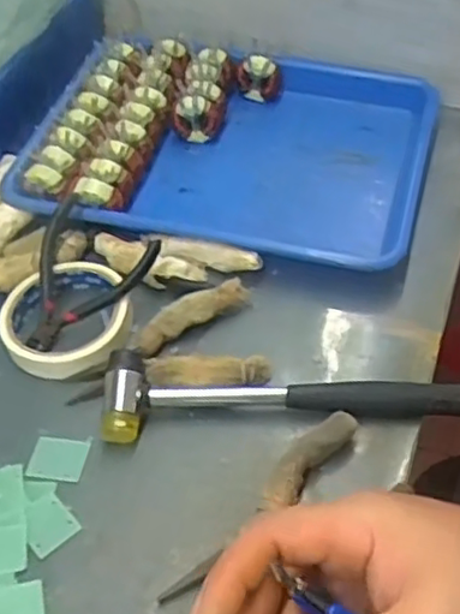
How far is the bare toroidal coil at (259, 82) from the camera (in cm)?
67.7
